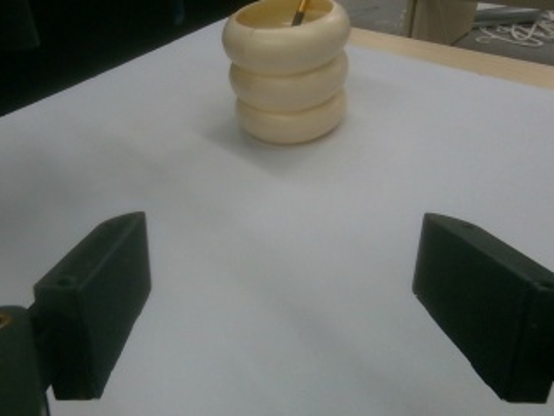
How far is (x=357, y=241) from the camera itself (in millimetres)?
254

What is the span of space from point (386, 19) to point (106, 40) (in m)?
2.030

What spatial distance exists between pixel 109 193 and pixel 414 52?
41.1 centimetres

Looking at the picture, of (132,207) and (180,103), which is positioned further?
(180,103)

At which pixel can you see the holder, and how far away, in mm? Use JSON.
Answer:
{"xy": [288, 73], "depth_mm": 289}

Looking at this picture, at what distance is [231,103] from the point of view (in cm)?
40.2

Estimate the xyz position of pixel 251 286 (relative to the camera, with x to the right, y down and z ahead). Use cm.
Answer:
(-1.6, 4.9, 23.4)

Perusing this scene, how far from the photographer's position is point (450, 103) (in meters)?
0.363

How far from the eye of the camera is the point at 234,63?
31.0cm

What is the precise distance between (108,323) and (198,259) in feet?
0.596

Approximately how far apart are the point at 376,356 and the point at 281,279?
6.9 centimetres

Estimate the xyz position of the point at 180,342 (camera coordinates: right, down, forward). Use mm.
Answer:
(-55, 76, 210)

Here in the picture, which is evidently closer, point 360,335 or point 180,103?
point 360,335

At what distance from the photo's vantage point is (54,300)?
0.206 feet

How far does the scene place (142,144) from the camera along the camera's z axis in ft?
1.174

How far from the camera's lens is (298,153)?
328mm

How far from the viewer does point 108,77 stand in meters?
0.480
